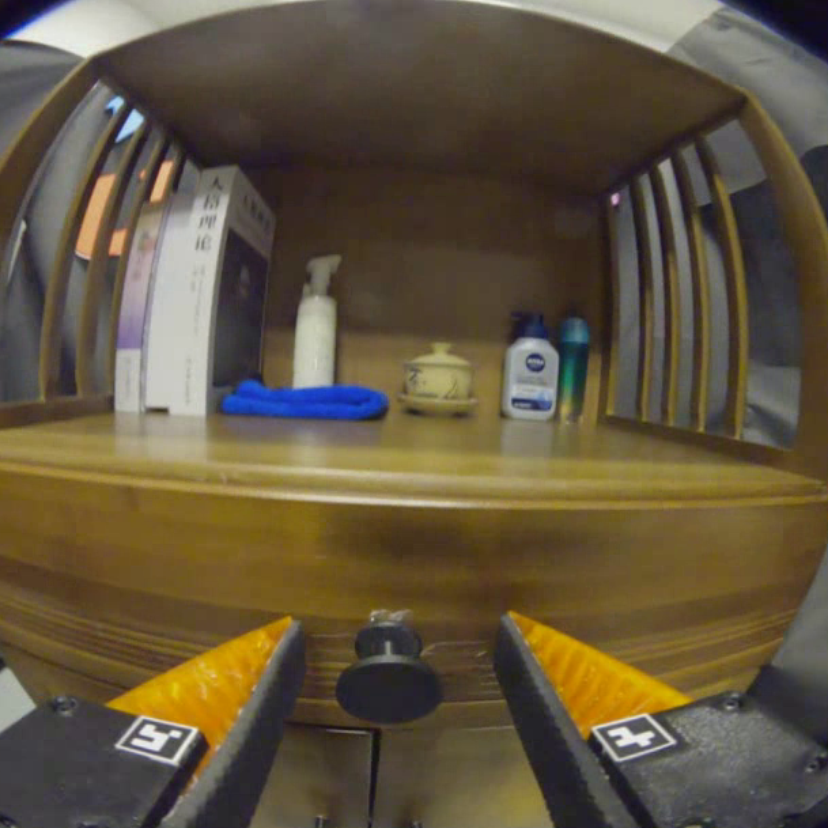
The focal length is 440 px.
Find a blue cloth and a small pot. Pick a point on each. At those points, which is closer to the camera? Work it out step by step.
Blue cloth: at (340, 400), depth ≈ 36.6 cm
Small pot: at (437, 373), depth ≈ 42.2 cm
Depths: 36.6 < 42.2
Closer: blue cloth
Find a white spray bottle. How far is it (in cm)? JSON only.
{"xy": [316, 318], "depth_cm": 44.4}
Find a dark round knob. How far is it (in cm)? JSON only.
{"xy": [388, 685], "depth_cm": 12.3}
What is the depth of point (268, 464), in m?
0.17
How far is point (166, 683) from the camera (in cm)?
8.9
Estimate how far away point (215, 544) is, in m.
0.15
